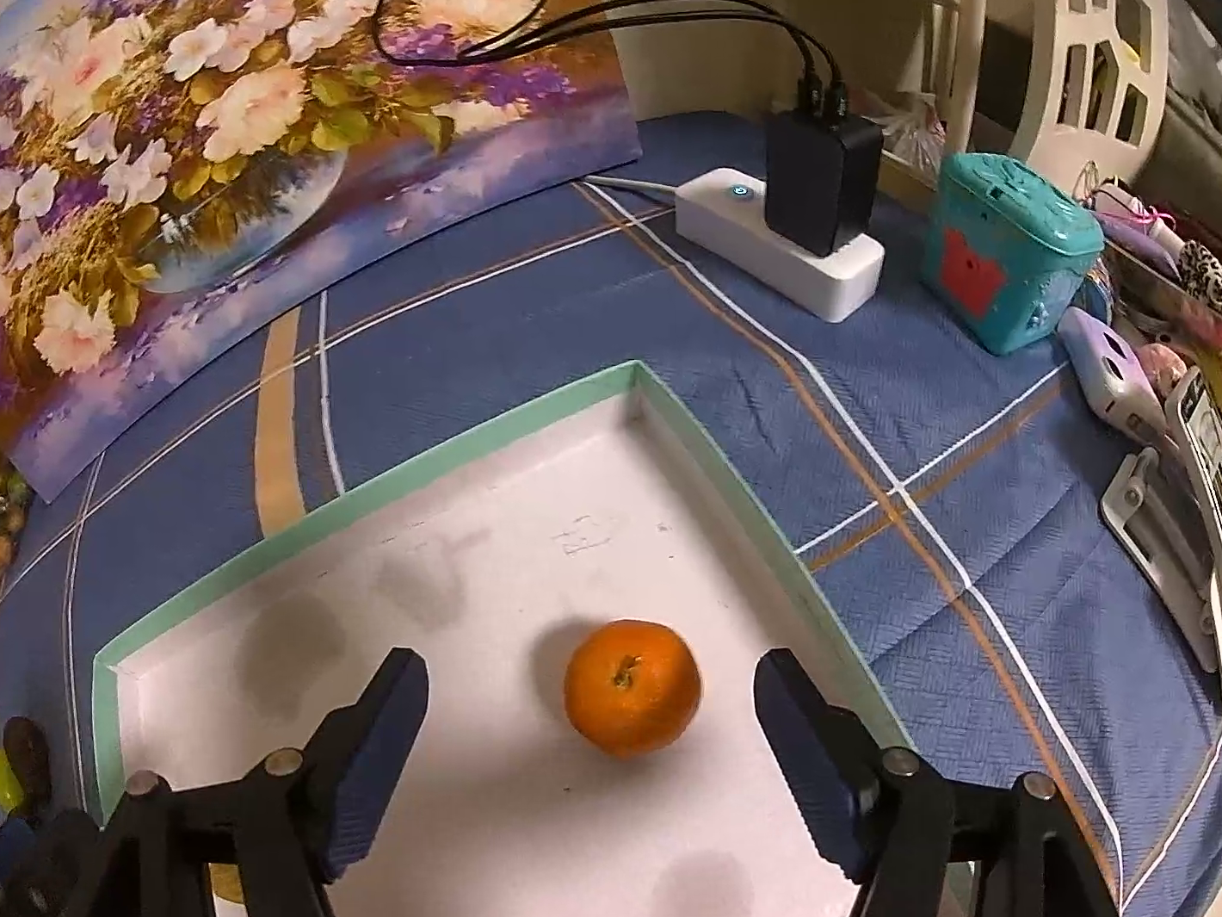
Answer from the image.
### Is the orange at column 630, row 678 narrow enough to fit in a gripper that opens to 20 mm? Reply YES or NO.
NO

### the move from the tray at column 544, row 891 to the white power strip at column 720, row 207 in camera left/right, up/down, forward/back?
85 mm right / 282 mm up / 107 mm forward

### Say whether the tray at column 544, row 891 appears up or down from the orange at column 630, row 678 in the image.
down

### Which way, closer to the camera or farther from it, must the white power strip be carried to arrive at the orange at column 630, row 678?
closer

